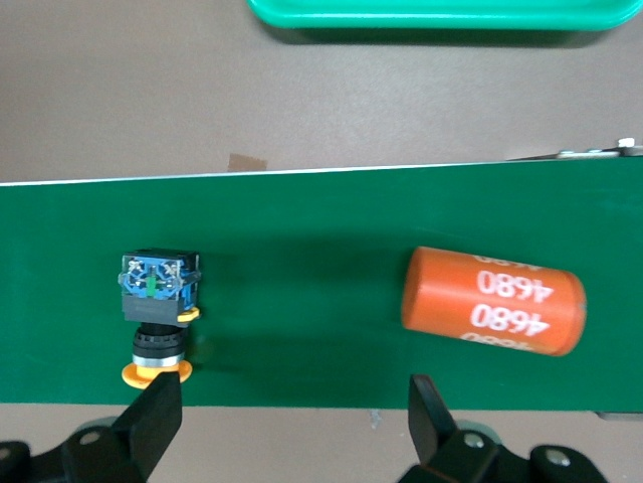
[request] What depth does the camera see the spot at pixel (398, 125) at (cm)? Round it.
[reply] 28cm
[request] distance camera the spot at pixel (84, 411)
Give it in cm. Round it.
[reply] 35cm
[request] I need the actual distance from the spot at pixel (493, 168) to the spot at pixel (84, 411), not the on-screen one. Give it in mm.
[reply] 387mm
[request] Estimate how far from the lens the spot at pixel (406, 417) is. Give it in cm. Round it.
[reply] 32cm
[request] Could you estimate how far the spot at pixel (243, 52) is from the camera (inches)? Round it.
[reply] 11in
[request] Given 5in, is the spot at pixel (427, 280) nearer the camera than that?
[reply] no
